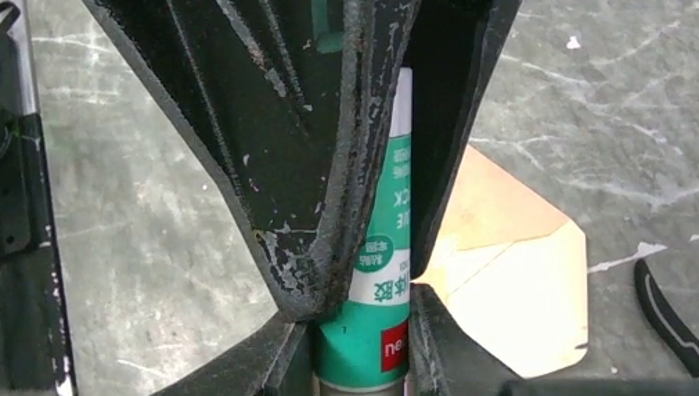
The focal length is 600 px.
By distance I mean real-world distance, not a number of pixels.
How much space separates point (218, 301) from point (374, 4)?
0.38 metres

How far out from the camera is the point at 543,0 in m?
0.50

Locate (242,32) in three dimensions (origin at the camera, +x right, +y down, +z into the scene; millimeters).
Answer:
(-17, -27, 102)

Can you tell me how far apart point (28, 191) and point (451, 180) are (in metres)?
0.45

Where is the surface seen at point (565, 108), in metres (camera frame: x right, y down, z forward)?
(0.171, -0.070, 0.466)

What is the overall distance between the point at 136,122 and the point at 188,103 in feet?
1.37

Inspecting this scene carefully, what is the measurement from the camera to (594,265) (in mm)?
421

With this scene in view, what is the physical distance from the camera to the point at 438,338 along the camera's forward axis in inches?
4.02

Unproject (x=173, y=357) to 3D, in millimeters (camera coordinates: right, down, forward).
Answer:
(-124, 114, 431)

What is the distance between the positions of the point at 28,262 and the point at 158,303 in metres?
0.11

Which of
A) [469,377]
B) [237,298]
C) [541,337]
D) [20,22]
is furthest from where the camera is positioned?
[20,22]

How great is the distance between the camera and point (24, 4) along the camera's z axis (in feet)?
1.81

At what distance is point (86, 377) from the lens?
1.421 feet

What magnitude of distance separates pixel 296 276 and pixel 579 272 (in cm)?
35.9

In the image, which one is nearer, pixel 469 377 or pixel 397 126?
pixel 469 377

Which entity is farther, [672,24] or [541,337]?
[672,24]

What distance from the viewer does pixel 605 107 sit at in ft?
1.52

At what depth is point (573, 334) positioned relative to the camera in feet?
1.33

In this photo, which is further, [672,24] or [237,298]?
[672,24]

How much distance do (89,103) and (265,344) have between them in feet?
1.53

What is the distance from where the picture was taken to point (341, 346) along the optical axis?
4.56 inches

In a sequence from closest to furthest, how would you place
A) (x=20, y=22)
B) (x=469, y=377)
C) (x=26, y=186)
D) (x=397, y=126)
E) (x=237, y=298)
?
1. (x=469, y=377)
2. (x=397, y=126)
3. (x=237, y=298)
4. (x=26, y=186)
5. (x=20, y=22)

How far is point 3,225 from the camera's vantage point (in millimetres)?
470
